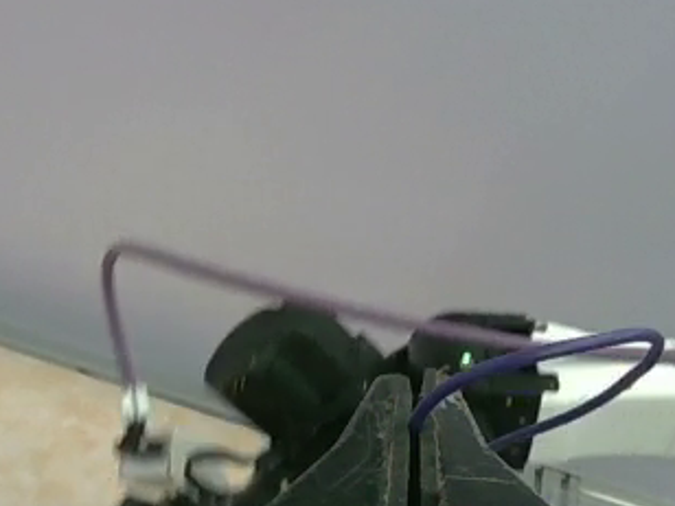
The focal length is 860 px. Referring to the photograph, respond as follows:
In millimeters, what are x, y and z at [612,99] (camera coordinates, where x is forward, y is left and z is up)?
(687, -225, 125)

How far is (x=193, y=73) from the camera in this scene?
78.9cm

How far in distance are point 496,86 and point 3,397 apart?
0.576 metres

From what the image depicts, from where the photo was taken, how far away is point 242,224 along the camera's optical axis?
33.90 inches

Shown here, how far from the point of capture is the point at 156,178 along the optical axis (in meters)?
0.862

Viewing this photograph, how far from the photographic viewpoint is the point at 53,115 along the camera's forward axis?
2.815ft

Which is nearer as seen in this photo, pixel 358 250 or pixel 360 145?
pixel 360 145

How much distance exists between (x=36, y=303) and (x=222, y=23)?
428 mm

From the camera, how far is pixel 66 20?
79.9cm

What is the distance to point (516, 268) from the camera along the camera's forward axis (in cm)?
79.6

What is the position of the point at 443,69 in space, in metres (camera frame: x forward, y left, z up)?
(0.716, -0.089, 0.153)

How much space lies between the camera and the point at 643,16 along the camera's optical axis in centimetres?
64.6

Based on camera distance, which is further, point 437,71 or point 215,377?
point 437,71

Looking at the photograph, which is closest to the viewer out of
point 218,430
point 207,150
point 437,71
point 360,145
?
point 437,71

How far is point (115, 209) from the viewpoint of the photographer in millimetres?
897

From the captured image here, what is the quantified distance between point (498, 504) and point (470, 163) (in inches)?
26.93

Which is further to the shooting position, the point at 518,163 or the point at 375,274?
the point at 375,274

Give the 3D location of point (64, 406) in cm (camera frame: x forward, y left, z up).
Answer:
(89.1, 27.6, -15.7)

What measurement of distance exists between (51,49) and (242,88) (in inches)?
7.33

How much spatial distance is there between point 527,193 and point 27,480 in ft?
1.728

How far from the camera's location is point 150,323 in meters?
0.963

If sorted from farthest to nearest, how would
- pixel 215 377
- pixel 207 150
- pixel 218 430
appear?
pixel 218 430, pixel 207 150, pixel 215 377

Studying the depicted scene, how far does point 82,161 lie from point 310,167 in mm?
239
